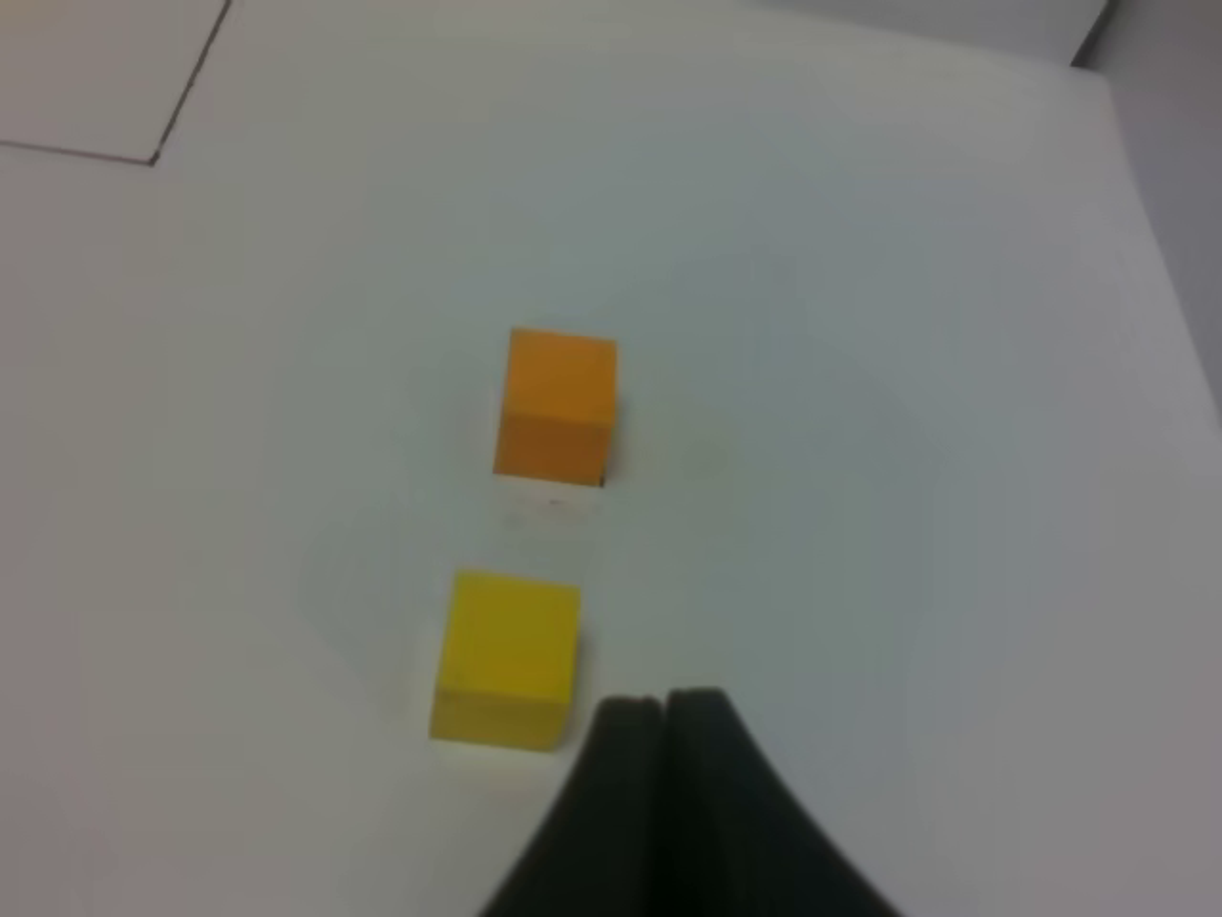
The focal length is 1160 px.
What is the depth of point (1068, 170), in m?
0.649
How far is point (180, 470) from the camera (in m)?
0.417
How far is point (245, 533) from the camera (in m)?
0.406
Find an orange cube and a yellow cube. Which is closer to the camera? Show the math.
Orange cube: pixel (560, 405), depth ≈ 41.7 cm
Yellow cube: pixel (506, 658), depth ≈ 35.7 cm
Depths: 35.7 < 41.7
Answer: yellow cube
